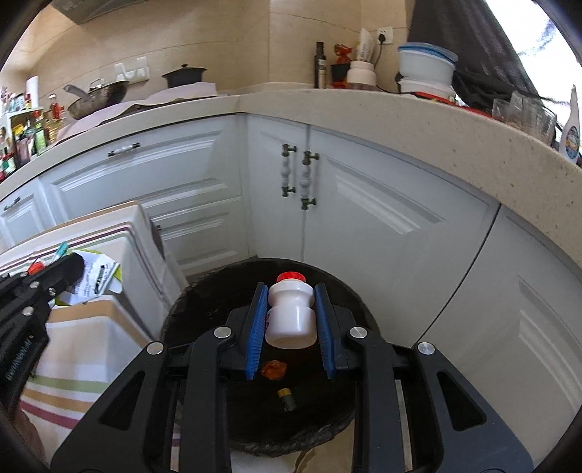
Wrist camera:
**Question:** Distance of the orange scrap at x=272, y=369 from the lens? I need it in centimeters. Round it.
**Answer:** about 35 cm

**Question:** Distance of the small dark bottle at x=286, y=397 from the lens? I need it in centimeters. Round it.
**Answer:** about 31 cm

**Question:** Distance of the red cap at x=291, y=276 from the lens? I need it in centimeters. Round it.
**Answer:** about 12 cm

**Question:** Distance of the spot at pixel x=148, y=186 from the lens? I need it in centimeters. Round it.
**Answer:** about 64 cm

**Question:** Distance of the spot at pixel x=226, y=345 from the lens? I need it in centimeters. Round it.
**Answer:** about 7 cm

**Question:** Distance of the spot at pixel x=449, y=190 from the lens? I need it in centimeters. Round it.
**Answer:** about 19 cm

